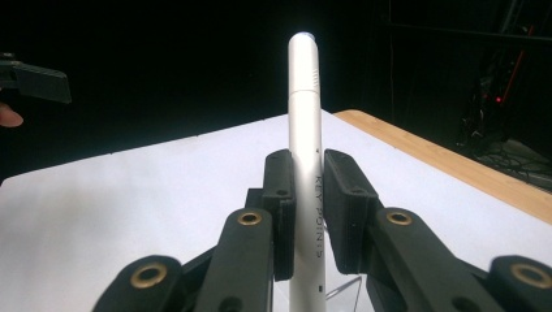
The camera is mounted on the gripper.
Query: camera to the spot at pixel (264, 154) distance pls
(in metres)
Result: 0.423 metres.
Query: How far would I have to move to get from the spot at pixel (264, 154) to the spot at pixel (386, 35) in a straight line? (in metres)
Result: 1.122 metres.
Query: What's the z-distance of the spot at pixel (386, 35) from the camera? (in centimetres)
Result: 126.4 centimetres.
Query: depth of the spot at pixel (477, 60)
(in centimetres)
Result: 135.2 centimetres.
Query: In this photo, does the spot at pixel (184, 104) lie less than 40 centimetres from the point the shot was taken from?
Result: No.
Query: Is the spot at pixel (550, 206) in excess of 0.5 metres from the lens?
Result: No.
